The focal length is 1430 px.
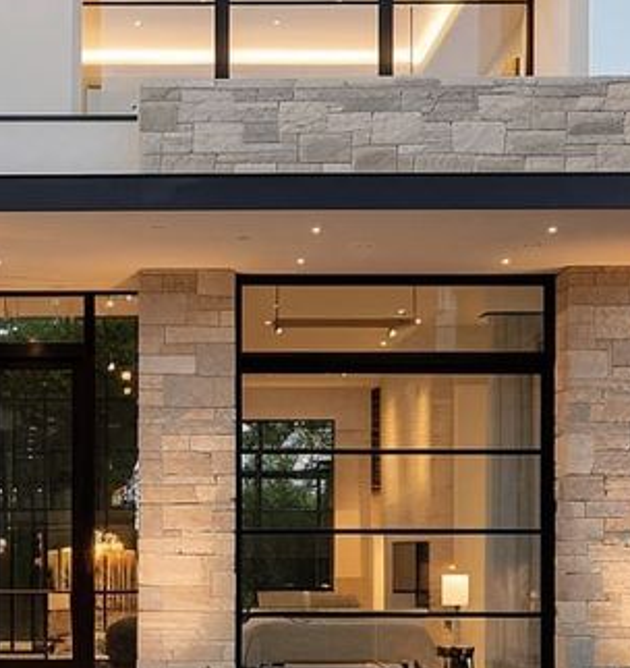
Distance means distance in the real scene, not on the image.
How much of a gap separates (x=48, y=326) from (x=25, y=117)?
88.4 inches

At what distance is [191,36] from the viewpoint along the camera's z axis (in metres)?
15.6

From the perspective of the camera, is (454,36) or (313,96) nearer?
(313,96)

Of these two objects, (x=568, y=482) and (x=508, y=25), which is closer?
(x=568, y=482)

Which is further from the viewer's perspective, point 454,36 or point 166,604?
point 454,36

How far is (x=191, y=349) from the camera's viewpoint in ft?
40.2

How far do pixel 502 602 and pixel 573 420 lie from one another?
5.84 feet

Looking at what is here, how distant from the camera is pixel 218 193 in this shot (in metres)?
9.99

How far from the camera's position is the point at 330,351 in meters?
12.9

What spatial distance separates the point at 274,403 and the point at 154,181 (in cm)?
353

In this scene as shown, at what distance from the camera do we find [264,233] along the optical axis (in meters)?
11.0

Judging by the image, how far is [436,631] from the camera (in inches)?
514

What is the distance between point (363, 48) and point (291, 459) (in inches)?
206

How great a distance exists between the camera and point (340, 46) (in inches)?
625

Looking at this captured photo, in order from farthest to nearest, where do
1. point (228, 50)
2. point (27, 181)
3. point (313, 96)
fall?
point (228, 50) > point (313, 96) > point (27, 181)

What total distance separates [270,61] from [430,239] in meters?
5.10

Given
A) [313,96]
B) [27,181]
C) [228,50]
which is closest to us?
[27,181]

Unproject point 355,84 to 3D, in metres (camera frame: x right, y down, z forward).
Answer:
(0.34, -2.10, 12.01)

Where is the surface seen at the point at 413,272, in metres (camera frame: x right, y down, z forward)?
(0.88, -0.56, 13.01)

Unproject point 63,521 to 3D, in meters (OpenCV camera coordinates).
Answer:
(-2.26, 1.69, 12.79)

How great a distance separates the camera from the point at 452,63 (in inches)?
629

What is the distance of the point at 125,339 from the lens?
1304cm

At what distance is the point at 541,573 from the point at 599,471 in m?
1.10
